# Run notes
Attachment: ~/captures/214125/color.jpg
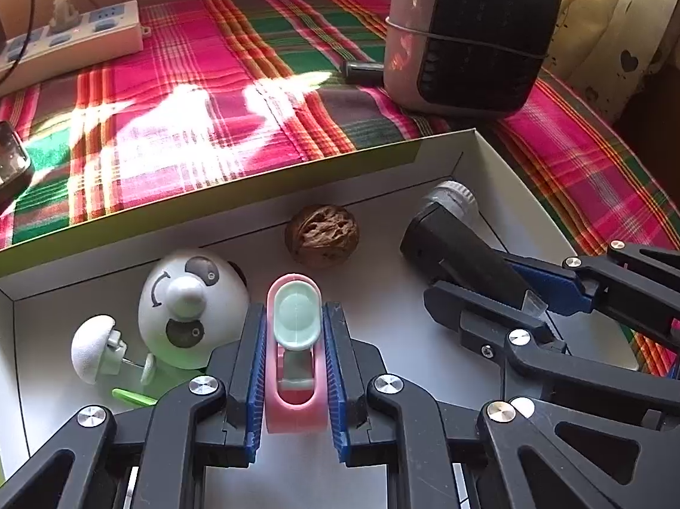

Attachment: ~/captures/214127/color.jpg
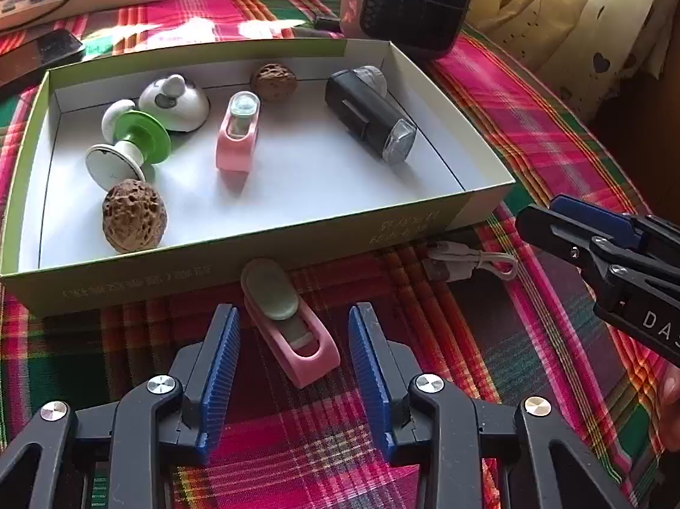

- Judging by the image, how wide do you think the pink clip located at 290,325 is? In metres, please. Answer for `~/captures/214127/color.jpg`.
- 0.020 meters or so.
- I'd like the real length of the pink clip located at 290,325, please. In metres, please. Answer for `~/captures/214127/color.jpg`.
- Approximately 0.049 meters.
